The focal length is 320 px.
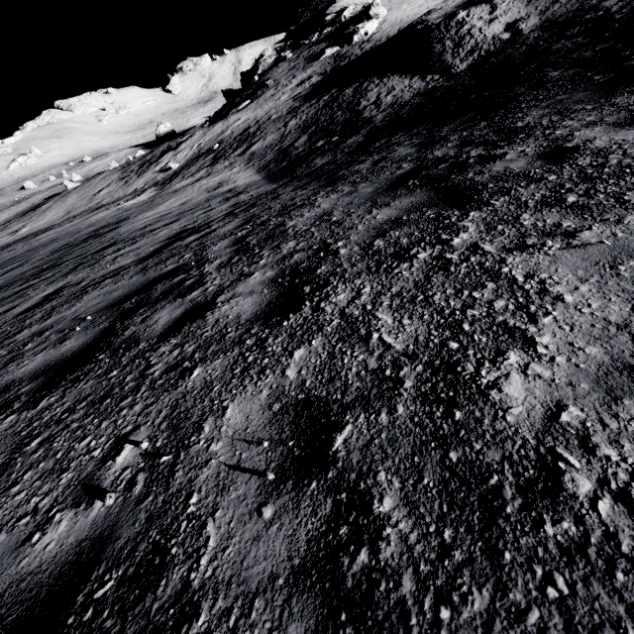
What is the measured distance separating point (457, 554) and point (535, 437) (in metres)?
0.47

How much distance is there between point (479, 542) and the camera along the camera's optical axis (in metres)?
0.90

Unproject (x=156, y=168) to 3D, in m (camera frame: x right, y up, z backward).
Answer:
(-14.71, 13.53, -28.97)

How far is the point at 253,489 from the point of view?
1256 mm

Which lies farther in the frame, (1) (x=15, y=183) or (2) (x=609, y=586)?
(1) (x=15, y=183)

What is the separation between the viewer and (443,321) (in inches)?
67.8

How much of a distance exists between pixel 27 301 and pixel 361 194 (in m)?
6.80

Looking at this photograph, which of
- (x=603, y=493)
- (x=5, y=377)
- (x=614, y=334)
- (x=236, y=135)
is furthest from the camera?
(x=236, y=135)

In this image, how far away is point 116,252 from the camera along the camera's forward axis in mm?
8320

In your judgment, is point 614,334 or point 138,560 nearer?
point 138,560

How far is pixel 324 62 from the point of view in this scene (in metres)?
35.3

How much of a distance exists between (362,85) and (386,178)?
1858cm

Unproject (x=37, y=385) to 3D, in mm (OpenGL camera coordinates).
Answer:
(-2462, -606, -2789)

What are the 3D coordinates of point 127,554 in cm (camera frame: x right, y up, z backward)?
(-72, -90, -120)

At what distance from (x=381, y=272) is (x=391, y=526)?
1761 mm

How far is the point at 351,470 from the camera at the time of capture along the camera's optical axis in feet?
3.92

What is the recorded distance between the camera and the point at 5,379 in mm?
3162

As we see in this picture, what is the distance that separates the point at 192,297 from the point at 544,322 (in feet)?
10.2

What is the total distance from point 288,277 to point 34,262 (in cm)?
1353

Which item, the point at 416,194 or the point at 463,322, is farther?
the point at 416,194

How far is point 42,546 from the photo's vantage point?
1354 millimetres

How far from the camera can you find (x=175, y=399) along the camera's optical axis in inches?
75.3

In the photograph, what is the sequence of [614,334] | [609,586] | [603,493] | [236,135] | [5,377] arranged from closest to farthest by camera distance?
1. [609,586]
2. [603,493]
3. [614,334]
4. [5,377]
5. [236,135]
